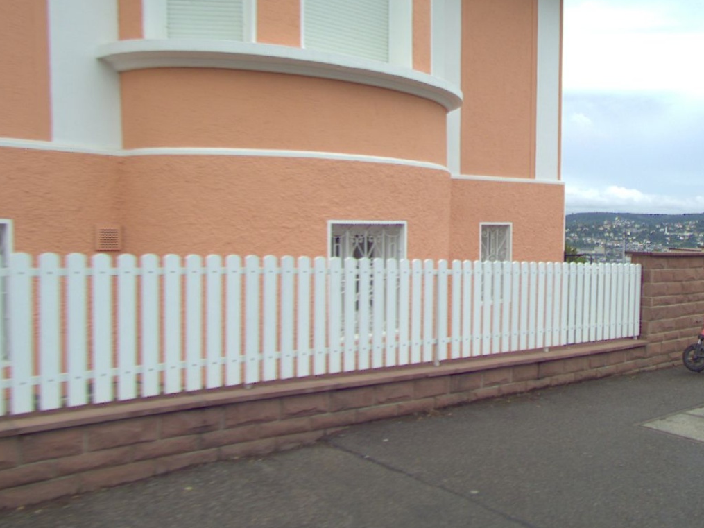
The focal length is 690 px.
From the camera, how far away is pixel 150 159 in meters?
5.66

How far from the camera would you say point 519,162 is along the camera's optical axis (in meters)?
9.17

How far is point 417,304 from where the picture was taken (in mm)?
5475

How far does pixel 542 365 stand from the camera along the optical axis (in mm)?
6365

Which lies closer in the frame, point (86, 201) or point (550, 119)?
point (86, 201)

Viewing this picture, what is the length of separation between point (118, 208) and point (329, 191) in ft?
5.70

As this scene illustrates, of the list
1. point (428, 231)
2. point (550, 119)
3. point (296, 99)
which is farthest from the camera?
point (550, 119)

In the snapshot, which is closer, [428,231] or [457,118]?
[428,231]

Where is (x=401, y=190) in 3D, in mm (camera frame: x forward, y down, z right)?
(6501, -671, 482)

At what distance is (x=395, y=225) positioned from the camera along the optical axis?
664cm

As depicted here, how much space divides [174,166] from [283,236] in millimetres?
1013

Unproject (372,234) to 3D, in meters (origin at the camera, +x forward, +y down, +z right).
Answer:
(6.35, -0.27, 0.19)

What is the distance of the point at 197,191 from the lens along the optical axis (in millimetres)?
5641

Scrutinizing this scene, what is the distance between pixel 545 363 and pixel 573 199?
388 centimetres

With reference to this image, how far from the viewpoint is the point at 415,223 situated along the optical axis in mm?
6639

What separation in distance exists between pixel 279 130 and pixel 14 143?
197 centimetres

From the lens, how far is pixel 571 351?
21.5ft

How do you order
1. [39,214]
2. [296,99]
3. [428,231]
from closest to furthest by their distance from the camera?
[39,214] → [296,99] → [428,231]

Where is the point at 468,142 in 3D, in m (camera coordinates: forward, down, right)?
(8.51, -1.46, 1.47)

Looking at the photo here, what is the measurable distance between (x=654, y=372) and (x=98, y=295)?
6.14 meters

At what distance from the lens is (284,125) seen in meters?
5.83

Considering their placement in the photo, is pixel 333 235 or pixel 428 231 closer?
pixel 333 235

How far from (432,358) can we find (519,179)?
419 centimetres
